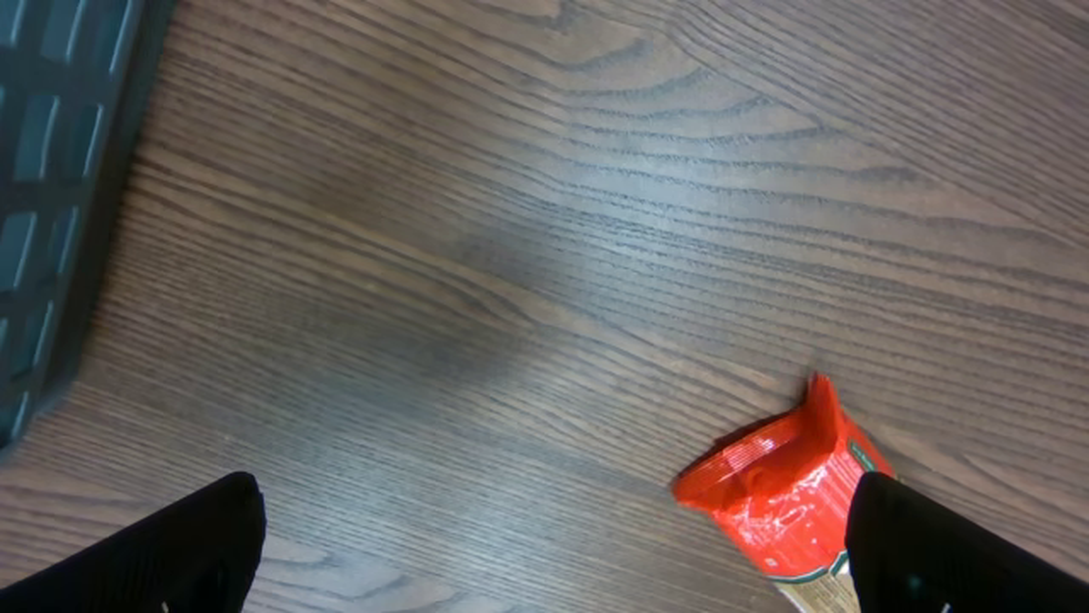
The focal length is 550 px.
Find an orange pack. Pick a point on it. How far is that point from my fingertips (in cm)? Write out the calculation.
Where the fingertips would meet: at (542, 503), depth: about 9.5 cm
Orange pack: at (773, 484), depth: about 26.6 cm
Ahead = object depth - fingertip depth = 26.6 - 9.5 = 17.1 cm
Right of the fingertips: about 11.0 cm
Down from the fingertips: about 5.1 cm
Straight-line distance = sqrt(ahead^2 + right^2 + down^2) = sqrt(17.1^2 + 11.0^2 + 5.1^2) = 21.0 cm
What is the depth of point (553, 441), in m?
0.277
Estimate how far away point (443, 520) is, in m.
0.280
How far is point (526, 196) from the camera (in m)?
0.252
